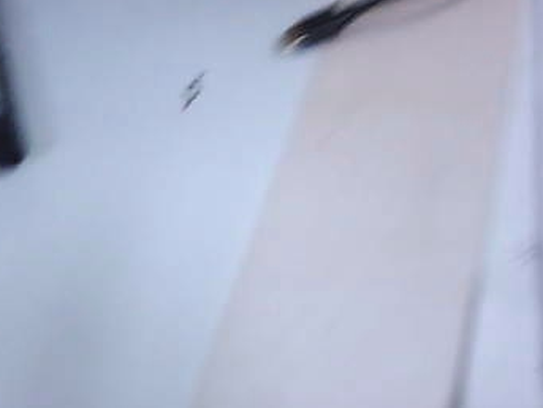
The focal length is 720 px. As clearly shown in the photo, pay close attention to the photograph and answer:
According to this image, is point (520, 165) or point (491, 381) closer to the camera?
point (491, 381)

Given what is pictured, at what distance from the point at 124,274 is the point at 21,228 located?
0.045 m

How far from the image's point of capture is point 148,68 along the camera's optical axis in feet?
0.972

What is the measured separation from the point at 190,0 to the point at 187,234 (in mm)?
134

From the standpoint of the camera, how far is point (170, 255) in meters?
0.234

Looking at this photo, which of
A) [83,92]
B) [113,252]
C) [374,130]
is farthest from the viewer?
[83,92]

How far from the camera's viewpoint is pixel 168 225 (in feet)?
0.796

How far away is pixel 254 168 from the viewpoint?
257 mm

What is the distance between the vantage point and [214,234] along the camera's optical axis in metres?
0.239

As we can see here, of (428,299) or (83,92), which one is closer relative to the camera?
(428,299)

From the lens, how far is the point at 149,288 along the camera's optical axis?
22.6 centimetres

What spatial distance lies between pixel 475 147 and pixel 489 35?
0.206ft

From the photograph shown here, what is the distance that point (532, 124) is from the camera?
0.864 ft

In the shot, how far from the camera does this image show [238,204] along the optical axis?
0.247 m

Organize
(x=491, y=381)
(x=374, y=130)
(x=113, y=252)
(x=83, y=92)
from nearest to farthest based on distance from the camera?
(x=491, y=381), (x=113, y=252), (x=374, y=130), (x=83, y=92)

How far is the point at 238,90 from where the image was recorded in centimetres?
28.4

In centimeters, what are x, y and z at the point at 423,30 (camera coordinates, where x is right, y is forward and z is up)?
(6.1, 30.1, 7.0)

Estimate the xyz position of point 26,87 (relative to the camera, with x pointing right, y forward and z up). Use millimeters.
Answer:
(-103, 294, 49)

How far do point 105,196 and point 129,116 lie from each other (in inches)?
1.66

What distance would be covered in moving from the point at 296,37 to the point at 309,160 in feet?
0.222

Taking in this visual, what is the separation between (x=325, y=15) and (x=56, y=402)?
0.185 meters

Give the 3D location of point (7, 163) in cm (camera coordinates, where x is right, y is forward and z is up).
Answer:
(-10.0, 26.3, 1.5)

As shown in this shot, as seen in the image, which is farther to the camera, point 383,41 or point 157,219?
point 383,41
